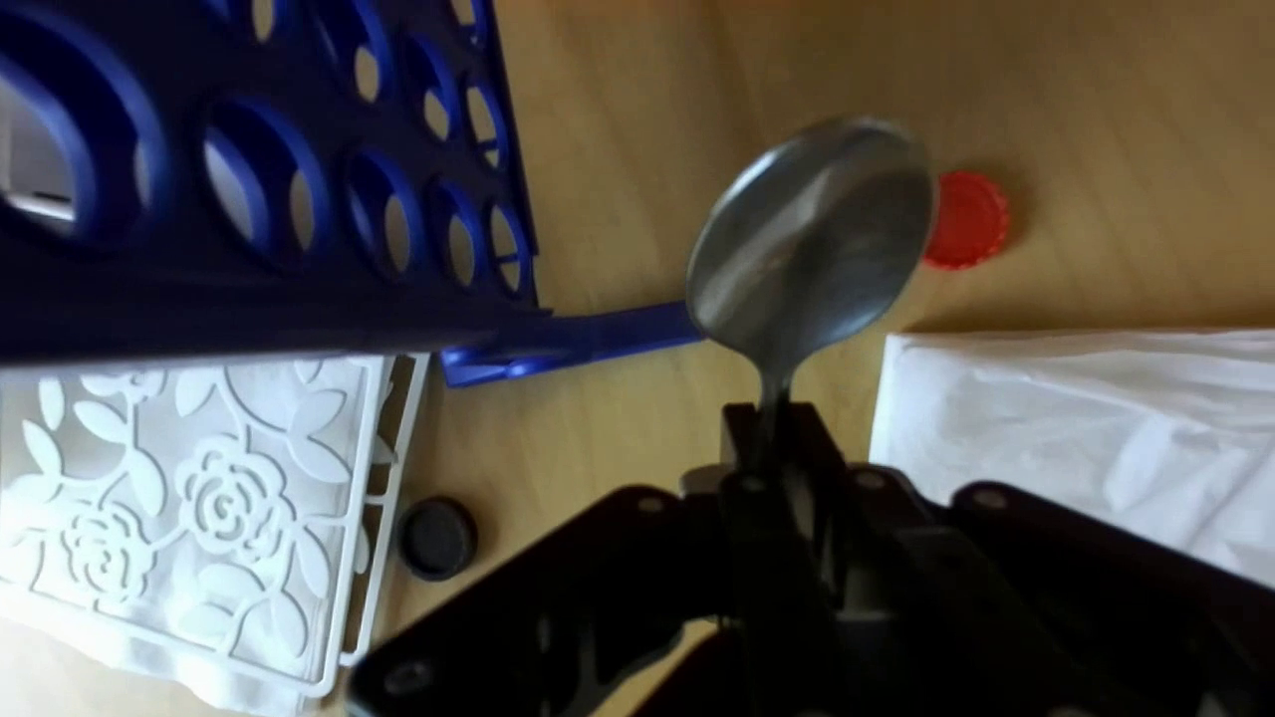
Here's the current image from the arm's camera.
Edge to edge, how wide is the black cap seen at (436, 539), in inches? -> That'd be about 1.3in.
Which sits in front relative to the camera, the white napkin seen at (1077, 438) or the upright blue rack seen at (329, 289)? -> That's the upright blue rack.
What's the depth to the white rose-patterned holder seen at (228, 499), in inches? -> Looks like 10.4in.
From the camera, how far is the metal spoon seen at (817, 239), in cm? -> 13.6cm from the camera.
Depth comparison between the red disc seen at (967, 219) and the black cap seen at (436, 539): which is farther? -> Probably the black cap.
